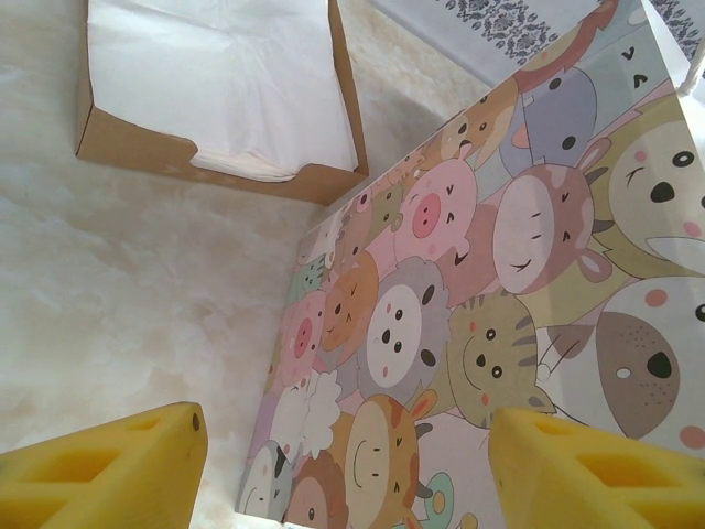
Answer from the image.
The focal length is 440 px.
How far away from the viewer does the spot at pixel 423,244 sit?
Approximately 8.6 inches.

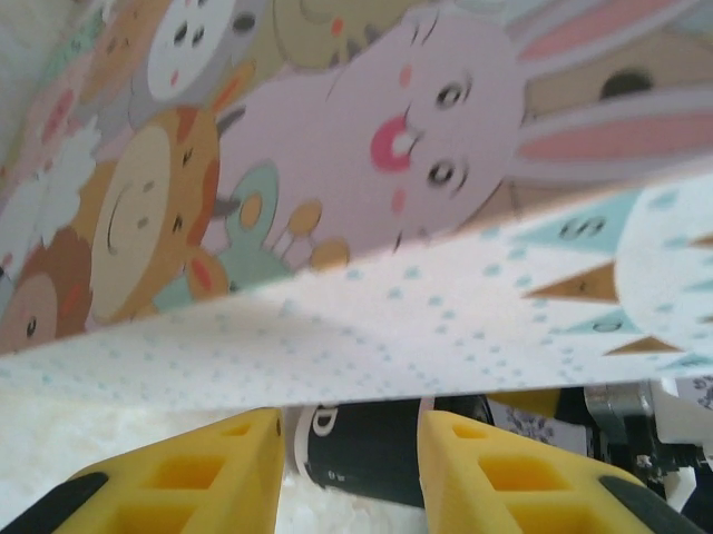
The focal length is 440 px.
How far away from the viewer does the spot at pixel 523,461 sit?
Approximately 2.8 inches.

